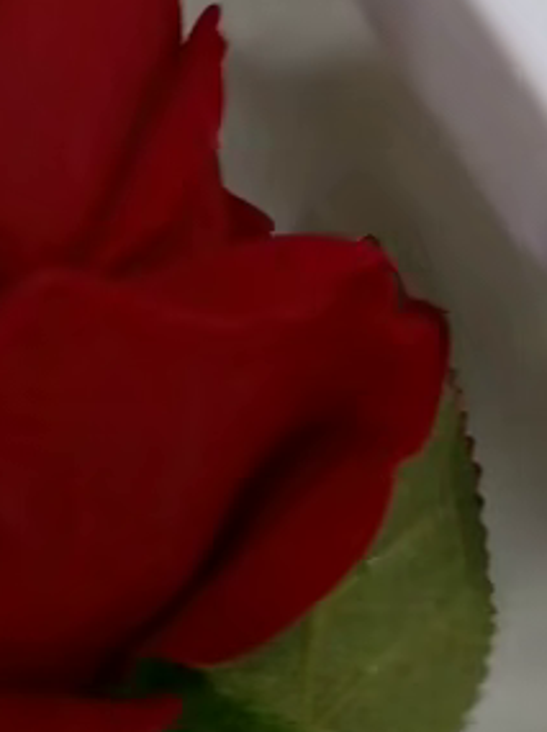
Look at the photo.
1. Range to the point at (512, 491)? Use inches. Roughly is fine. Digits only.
4
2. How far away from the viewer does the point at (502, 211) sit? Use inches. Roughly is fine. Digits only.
4
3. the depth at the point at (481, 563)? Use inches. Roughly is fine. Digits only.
4
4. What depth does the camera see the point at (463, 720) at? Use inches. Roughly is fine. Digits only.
4
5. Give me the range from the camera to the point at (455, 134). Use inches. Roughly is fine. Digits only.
4
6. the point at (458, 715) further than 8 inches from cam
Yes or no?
No
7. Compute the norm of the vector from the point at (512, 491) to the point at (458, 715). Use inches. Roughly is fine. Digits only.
1
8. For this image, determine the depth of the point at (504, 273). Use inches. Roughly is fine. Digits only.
4
